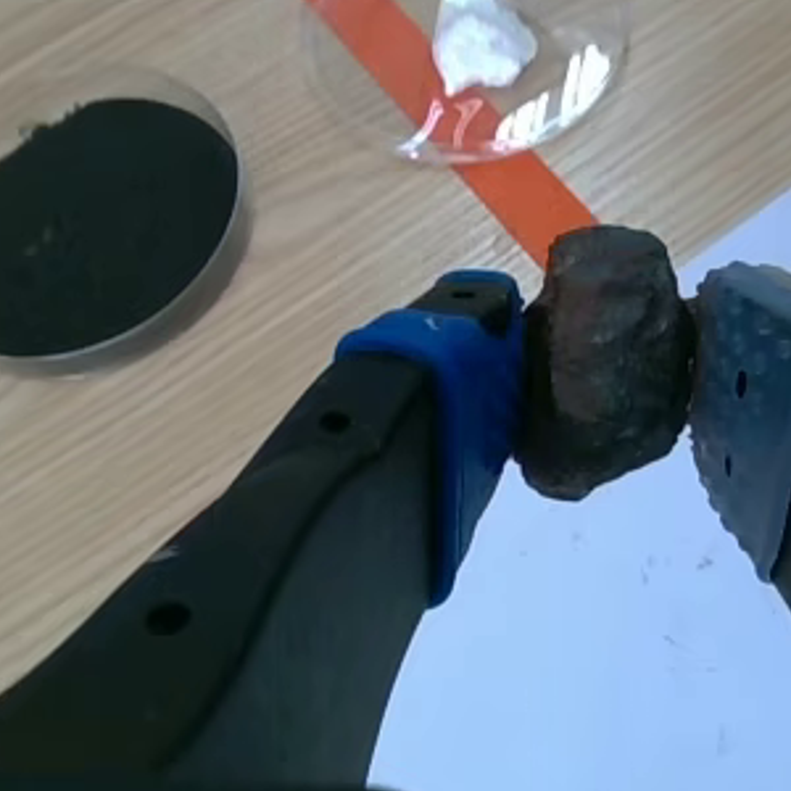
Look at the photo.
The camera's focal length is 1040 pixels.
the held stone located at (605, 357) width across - 0.021 m.
